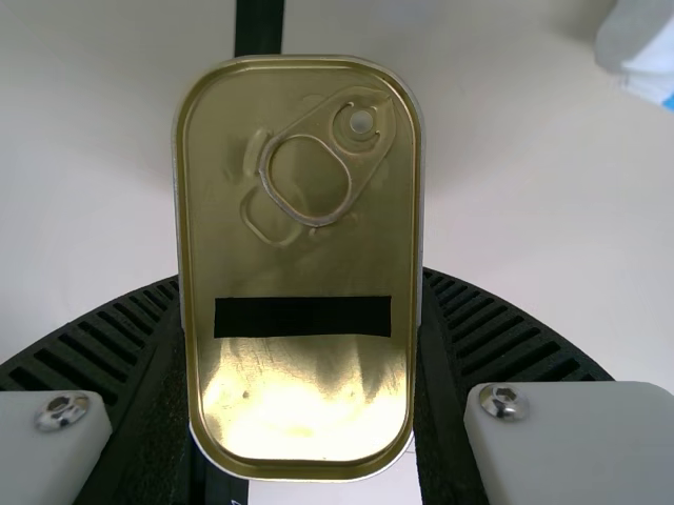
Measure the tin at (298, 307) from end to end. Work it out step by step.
Real span ≈ 9.4 cm
Edge pixels: (298, 57), (298, 479)
Span in pixels = 479 − 57 = 422 px
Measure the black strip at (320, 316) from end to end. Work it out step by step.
Real span ≈ 3.9 cm
Edge pixels: (215, 317), (390, 316)
Span in pixels = √((390 − 215)² + (317 − 316)²) = 175 px
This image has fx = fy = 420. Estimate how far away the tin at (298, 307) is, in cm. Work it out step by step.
Distance = focal length × real span ÷ span in pixels = 420 × 9.4 ÷ 422 = 9.4 cm
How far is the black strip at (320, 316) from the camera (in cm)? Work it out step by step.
Distance = focal length × real span ÷ span in pixels = 420 × 3.9 ÷ 175 = 9.4 cm
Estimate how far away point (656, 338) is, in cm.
20.9
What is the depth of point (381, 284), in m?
0.091
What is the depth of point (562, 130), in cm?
17.5
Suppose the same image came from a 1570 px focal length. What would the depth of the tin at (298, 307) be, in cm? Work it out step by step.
Distance = focal length × real span ÷ span in pixels = 1570 × 9.4 ÷ 422 = 35.0 cm
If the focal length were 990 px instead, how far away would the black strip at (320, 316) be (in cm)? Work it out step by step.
Distance = focal length × real span ÷ span in pixels = 990 × 3.9 ÷ 175 = 22.1 cm
